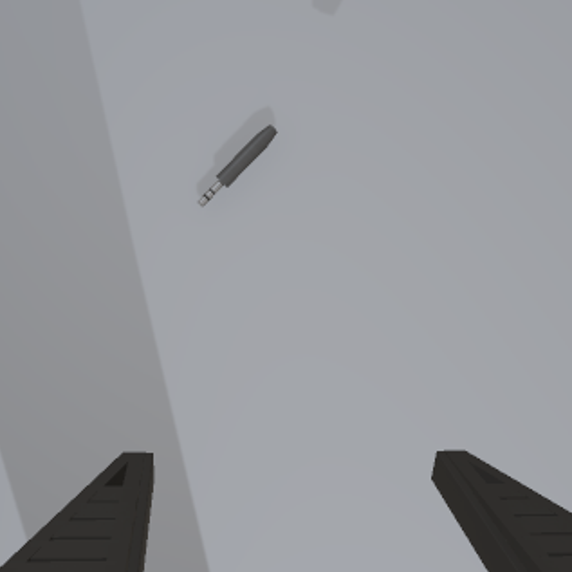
distance camera to the plug seen at column 240, row 161: 0.192 m
the spot at pixel column 175, row 504 depth (from camera): 0.201 m
3D dist the spot at pixel column 175, row 504 to the plug seen at column 240, row 161: 0.153 m
the spot at pixel column 551, row 278 camera depth: 0.192 m
distance from camera to the spot at pixel column 414, row 78: 0.195 m
camera-to-spot at pixel column 132, row 82 distance: 0.202 m
range the spot at pixel column 414, row 78 to the spot at pixel column 132, row 82: 0.129 m
